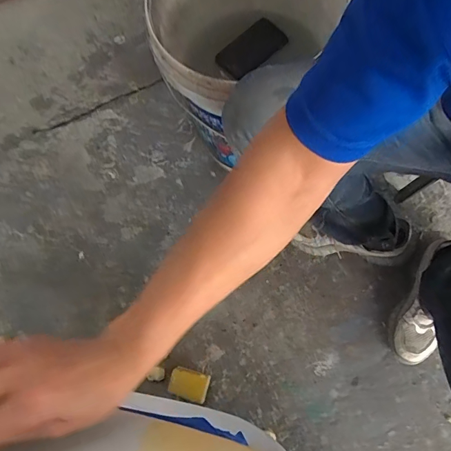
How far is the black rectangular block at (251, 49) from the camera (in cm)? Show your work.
Opposite edges: (223, 71), (278, 27)
Actual size ≈ 13.8 cm
Size in pixels = √((278 - 223)² + (71 - 27)²) = 70 px
Focal length ≈ 390 px
Depth = focal length · actual size / size in pixels = 390 · 13.8 / 70 = 76.9 cm
